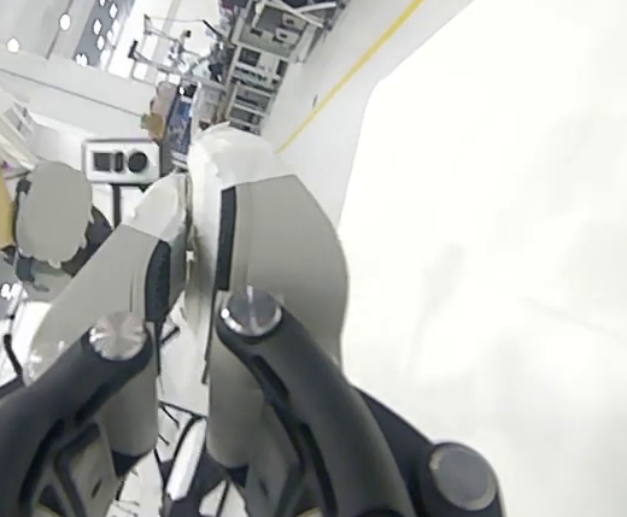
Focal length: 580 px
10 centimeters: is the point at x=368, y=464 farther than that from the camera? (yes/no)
no
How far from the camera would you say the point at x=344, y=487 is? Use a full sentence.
The estimated depth of the point at x=344, y=487 from the camera is 7.6 centimeters.
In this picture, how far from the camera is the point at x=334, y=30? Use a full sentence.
Relative to the camera, the point at x=334, y=30 sits at a depth of 513.7 centimeters.
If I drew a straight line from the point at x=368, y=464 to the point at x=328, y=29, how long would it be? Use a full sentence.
The estimated distance from the point at x=328, y=29 to the point at x=368, y=464 is 587.2 centimeters.
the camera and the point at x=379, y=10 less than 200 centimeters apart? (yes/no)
no
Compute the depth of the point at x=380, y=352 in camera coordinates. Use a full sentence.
The point at x=380, y=352 has a depth from the camera of 54.0 centimeters.
